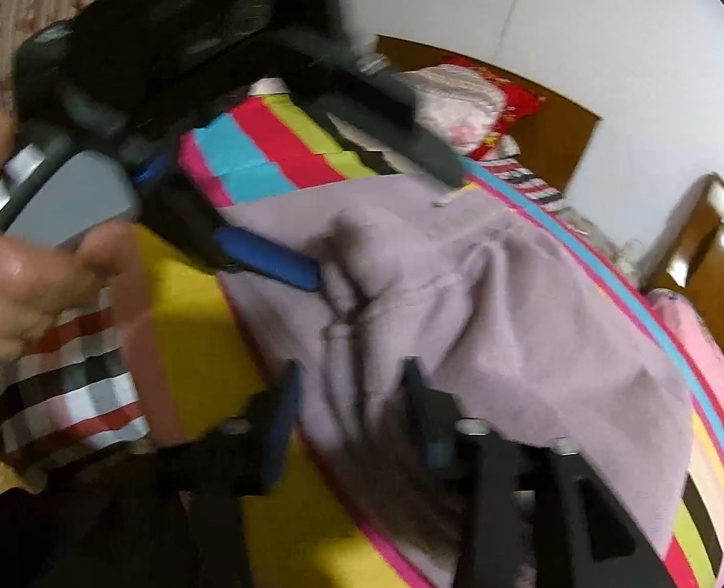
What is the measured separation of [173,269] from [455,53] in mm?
1907

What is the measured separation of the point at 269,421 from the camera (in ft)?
0.259

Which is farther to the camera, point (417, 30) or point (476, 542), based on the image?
point (417, 30)

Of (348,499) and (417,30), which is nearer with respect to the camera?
(348,499)

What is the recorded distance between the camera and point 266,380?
137 mm

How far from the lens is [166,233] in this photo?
0.402 ft

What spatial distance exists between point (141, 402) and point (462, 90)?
4.738ft

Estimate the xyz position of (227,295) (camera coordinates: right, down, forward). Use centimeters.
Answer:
(-7.6, 0.1, 16.5)

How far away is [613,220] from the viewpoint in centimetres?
114.6

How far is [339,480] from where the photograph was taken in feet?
0.366

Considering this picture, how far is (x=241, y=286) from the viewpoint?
16.7 centimetres

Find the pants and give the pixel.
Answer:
(528, 321)

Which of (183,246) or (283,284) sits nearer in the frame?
(183,246)

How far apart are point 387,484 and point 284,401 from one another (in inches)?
2.28

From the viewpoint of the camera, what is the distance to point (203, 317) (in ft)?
0.502

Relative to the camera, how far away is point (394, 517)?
4.01 inches

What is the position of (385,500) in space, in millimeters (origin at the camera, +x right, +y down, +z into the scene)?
(10, 83, 106)

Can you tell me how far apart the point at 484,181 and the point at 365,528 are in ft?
1.559
